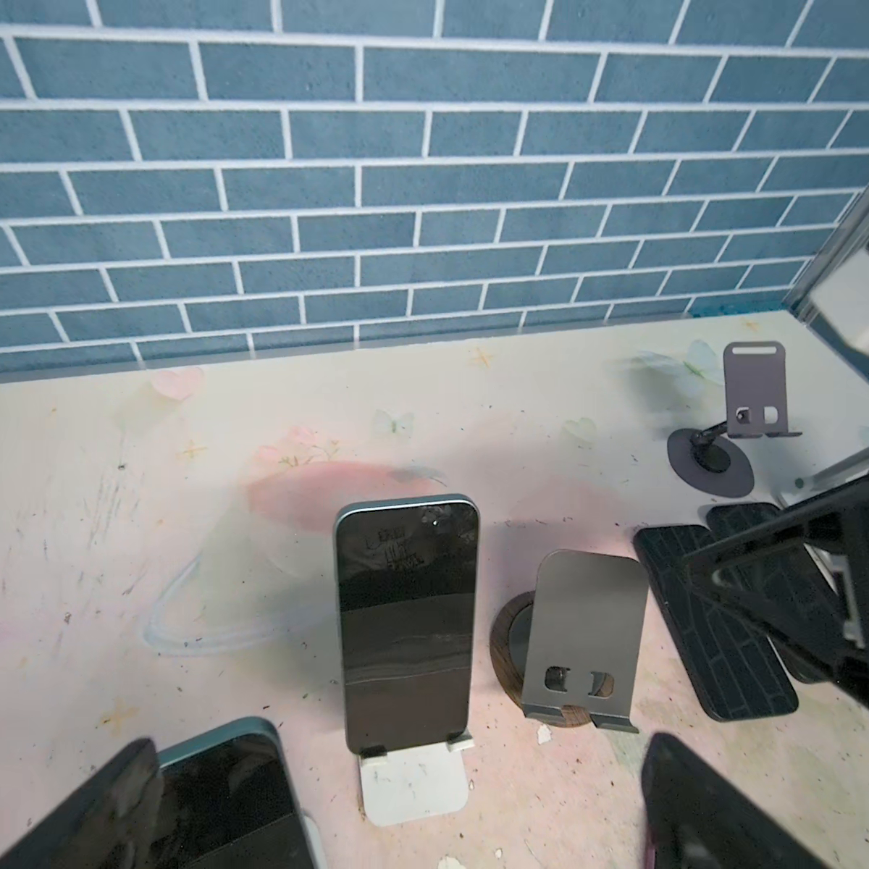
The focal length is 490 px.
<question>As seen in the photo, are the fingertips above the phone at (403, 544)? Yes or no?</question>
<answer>no</answer>
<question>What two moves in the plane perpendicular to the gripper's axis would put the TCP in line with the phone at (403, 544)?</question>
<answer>0.1 inches right, then 1.9 inches down</answer>
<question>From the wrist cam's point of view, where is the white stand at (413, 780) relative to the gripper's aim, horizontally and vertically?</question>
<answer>0.3 inches right, then 8.3 inches down</answer>
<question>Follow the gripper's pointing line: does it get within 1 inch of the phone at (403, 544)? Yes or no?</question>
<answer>no</answer>
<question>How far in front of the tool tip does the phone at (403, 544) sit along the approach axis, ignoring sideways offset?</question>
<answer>5.0 inches</answer>
